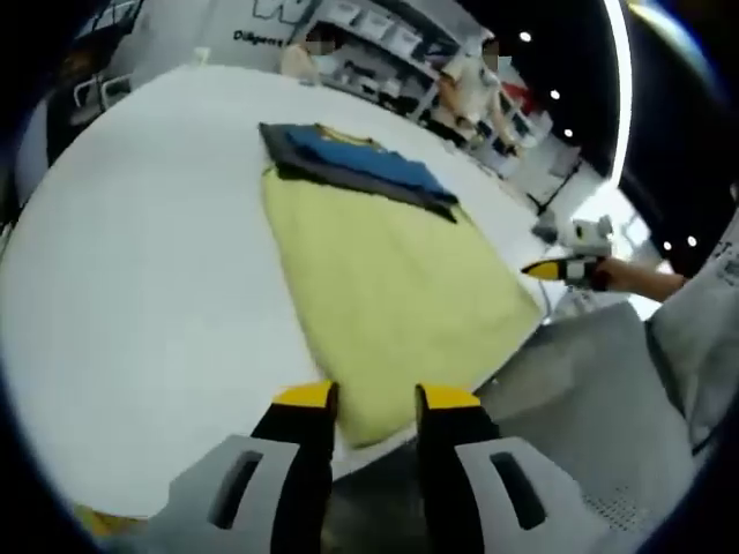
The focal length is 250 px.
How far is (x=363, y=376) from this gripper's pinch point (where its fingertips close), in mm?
19

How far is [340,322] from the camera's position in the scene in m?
0.157

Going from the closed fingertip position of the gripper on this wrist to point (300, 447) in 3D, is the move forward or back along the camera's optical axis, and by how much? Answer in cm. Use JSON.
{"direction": "back", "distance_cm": 6.4}

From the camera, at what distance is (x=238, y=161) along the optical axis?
0.213 meters

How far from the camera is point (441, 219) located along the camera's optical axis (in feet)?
1.174

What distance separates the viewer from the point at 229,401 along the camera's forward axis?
0.093m

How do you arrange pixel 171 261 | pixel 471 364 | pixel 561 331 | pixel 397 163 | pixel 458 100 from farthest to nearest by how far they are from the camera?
1. pixel 458 100
2. pixel 397 163
3. pixel 561 331
4. pixel 471 364
5. pixel 171 261

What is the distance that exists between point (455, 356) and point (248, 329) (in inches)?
6.16

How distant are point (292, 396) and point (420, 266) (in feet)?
0.610

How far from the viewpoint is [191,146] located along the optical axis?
19.0 centimetres

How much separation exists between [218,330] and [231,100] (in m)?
0.462

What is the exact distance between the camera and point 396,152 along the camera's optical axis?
47.2 cm

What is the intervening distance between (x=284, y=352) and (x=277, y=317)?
2.2 cm

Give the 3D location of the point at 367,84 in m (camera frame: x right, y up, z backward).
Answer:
(-0.078, 2.038, -2.006)

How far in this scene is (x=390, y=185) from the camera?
1.110 ft

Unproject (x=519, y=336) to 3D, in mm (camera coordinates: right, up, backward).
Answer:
(182, -75, -266)

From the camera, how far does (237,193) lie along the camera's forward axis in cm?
18.3

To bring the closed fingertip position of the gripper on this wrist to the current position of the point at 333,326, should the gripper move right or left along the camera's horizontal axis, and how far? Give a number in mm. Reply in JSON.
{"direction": "left", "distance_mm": 24}

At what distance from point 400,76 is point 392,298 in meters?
3.329

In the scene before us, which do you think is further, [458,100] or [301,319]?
[458,100]

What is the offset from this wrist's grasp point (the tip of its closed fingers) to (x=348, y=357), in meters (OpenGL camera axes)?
(-0.014, 0.002, -0.019)

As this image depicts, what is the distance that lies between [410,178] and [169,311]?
1.296ft

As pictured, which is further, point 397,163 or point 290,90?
point 290,90

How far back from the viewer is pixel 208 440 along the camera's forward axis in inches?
2.94

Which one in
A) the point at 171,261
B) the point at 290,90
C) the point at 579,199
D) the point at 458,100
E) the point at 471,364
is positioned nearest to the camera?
the point at 171,261

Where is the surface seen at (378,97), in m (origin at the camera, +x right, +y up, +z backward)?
(0.031, 1.840, -2.018)
